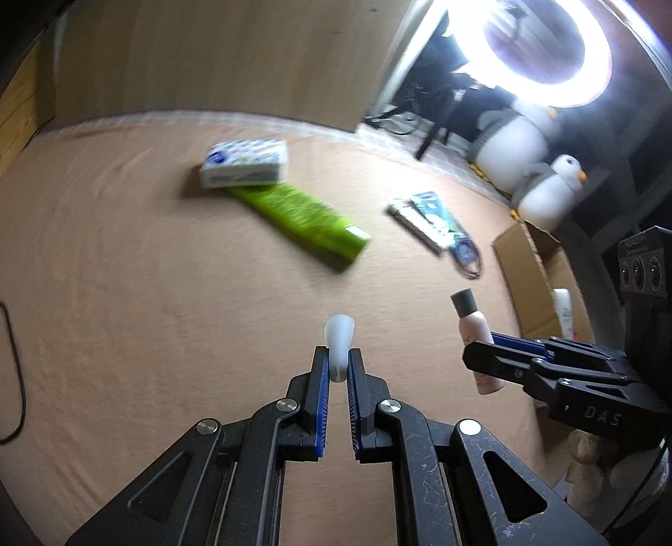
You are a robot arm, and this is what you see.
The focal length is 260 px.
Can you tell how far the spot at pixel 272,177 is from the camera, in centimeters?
~21.6 cm.
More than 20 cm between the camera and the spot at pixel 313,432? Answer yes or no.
No.
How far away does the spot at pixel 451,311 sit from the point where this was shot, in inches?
~9.7 in.
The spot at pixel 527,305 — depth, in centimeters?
~27.1 cm.
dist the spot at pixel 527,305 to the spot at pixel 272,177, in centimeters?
~33.6 cm.
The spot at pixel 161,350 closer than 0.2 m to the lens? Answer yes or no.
Yes.
